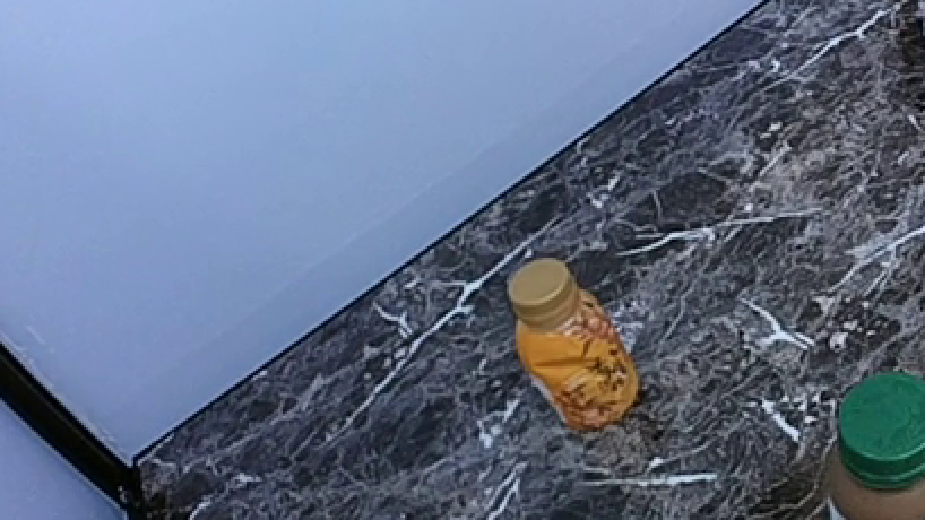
Does the small bottle @ x=573, y=351 or the cap @ x=889, y=419 sit farther from the camera? The small bottle.
Edge to edge, how wide is the small bottle @ x=573, y=351? Roughly is fine. Roughly 59mm.
